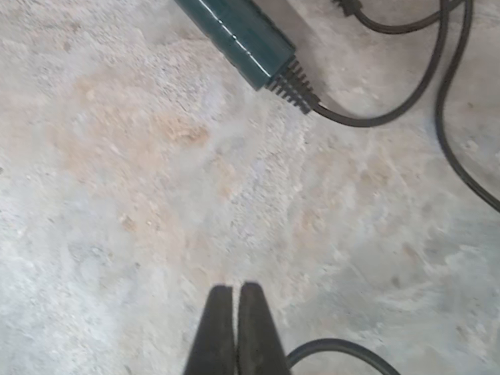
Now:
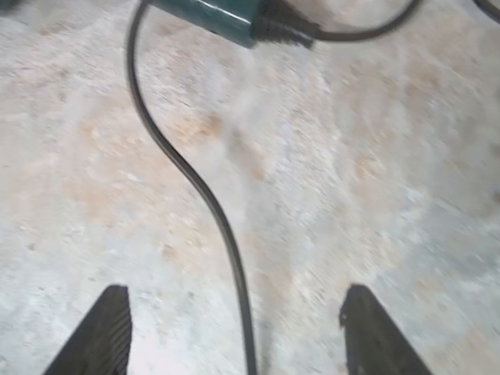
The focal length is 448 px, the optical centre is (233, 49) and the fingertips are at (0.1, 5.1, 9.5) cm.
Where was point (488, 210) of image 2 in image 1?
[385, 287]
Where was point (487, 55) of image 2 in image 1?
[428, 176]
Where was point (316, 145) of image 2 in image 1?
[279, 189]
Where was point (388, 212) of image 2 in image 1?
[315, 261]
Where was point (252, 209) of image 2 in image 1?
[211, 217]
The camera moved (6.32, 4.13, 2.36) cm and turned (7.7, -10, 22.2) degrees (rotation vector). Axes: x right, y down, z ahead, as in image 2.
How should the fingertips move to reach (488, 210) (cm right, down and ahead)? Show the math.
Same point in image 1: (385, 287)
Lens distortion: small, but non-square pixels can throw off triangulation
Depth by eye ~ 18.7 cm
Right of the camera ~ 10.7 cm
Down from the camera ~ 6.2 cm
Offset = (right, down, depth) - fingertips = (10.7, 6.2, 18.7) - (0.1, 5.1, 9.5) = (10.6, 1.1, 9.2) cm
Between the fingers? no
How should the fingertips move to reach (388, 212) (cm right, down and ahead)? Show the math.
Same point in image 1: (315, 261)
Lens distortion: small, but non-square pixels can throw off triangulation
Depth by eye ~ 20.0 cm
Right of the camera ~ 7.0 cm
Down from the camera ~ 6.8 cm
Offset = (right, down, depth) - fingertips = (7.0, 6.8, 20.0) - (0.1, 5.1, 9.5) = (6.9, 1.7, 10.5) cm
Between the fingers? no
